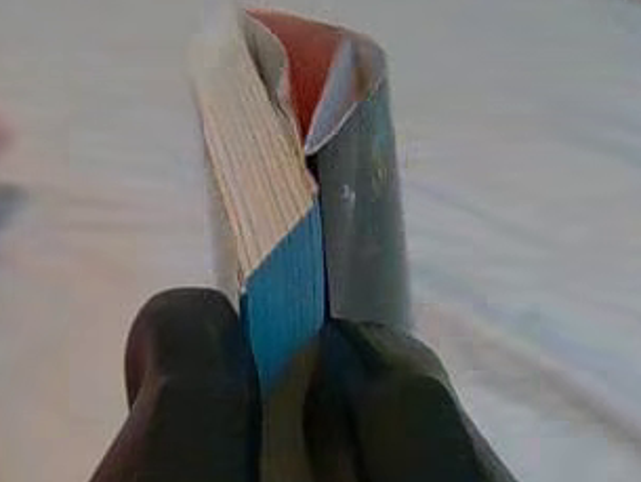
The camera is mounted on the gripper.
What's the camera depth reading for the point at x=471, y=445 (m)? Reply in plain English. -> The point at x=471, y=445 sits about 0.074 meters away.
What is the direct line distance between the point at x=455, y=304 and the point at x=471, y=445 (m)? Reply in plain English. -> ~0.356 meters
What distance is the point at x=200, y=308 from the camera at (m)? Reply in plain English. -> About 0.094 meters from the camera.
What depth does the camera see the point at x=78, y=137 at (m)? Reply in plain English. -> Looks like 0.572 meters.
